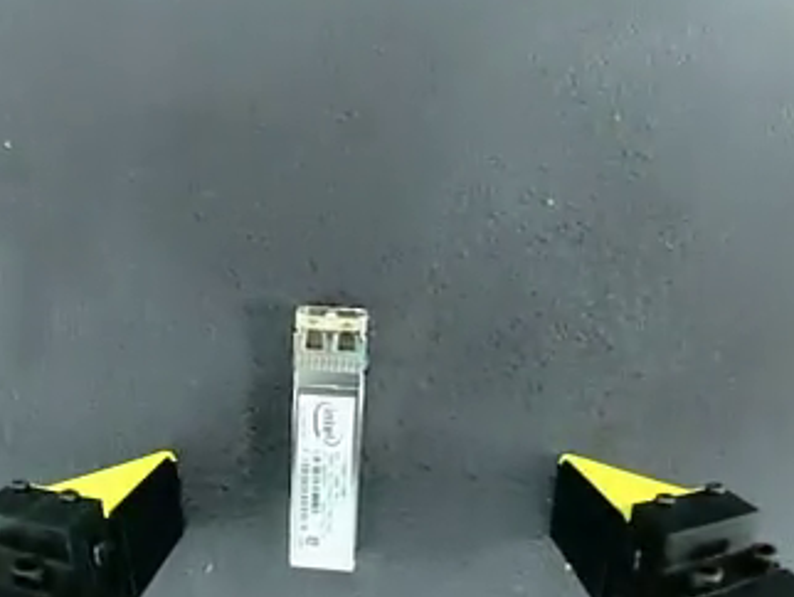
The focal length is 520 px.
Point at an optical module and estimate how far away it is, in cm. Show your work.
Location: (324, 472)
Edge pixels: (293, 437), (362, 440)
Apparent size = √((362 - 293)² + (440 - 437)²) = 69 px
Actual size ≈ 1.4 cm
Depth = focal length × actual size / apparent size = 520 × 1.4 / 69 = 10.6 cm
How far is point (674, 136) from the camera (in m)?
0.107
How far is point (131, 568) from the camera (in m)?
0.076
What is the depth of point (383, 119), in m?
0.109
